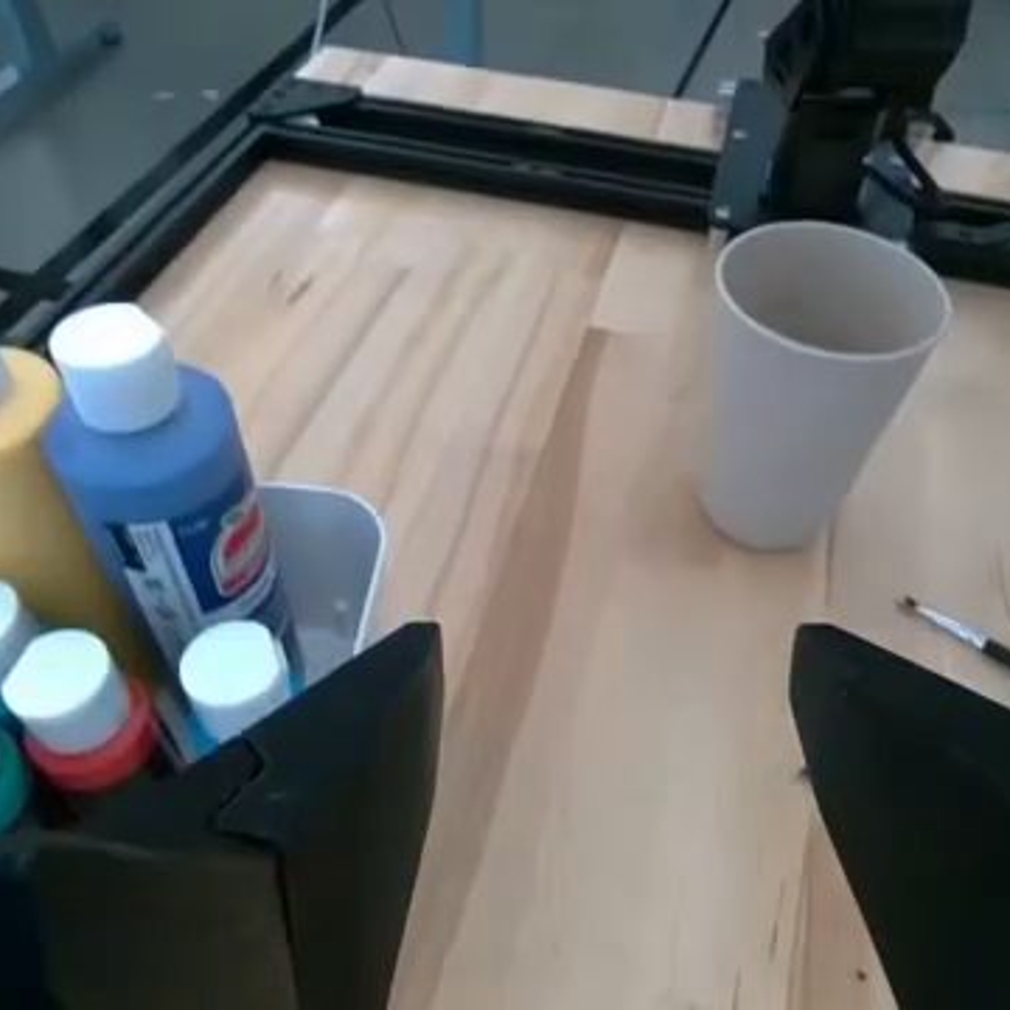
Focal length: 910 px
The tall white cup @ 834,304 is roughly 7 centimetres across.
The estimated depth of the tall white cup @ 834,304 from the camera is 37 centimetres.
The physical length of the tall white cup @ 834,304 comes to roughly 13 centimetres.
